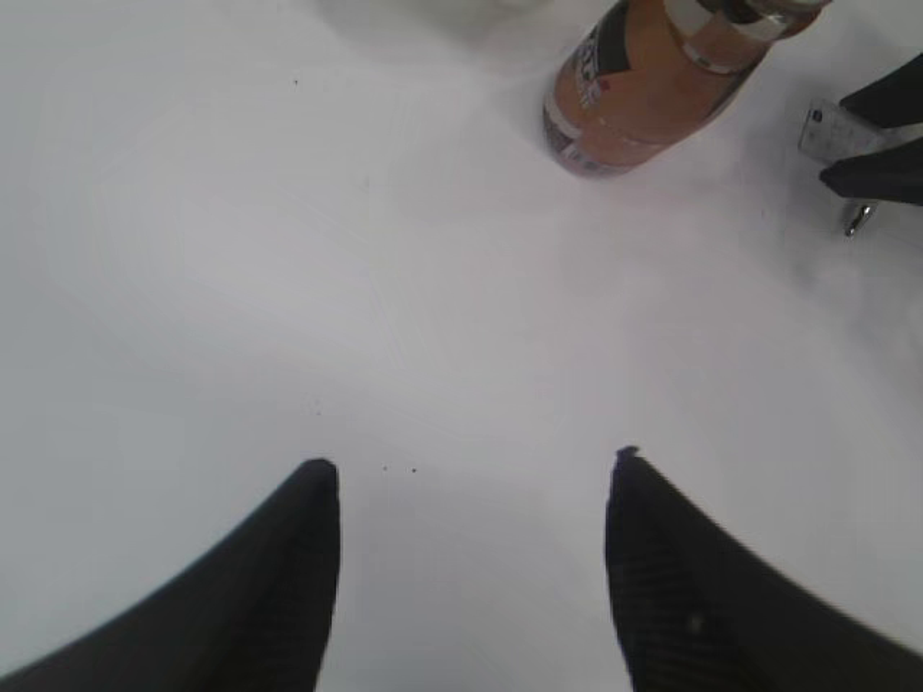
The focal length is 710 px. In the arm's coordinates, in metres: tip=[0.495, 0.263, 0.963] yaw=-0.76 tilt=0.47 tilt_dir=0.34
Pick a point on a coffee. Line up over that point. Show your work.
Coffee: pixel (649, 80)
Spot straight below the gripper: (370, 416)
Error right in the picture ≈ 0.085 m
Error up in the picture ≈ 0.121 m
Picture right, in the arm's axes = (cos(yaw), sin(yaw)) = (cos(-0.76), sin(-0.76)) = (0.725, -0.689)
Picture up, in the arm's axes = (-sin(yaw), cos(yaw)) = (0.689, 0.725)
Move = error right × picture right + error up × picture up = 0.085 × (0.725, -0.689) + 0.121 × (0.689, 0.725) = (0.145, 0.029) m
New position = tip + move = (0.495, 0.263) + (0.145, 0.029) = (0.640, 0.292) m
Distance to move = √(0.145² + 0.029²) = 0.148 m
Already lined up (within 0.02 m)? 0.148 ≥ 0.02, so no
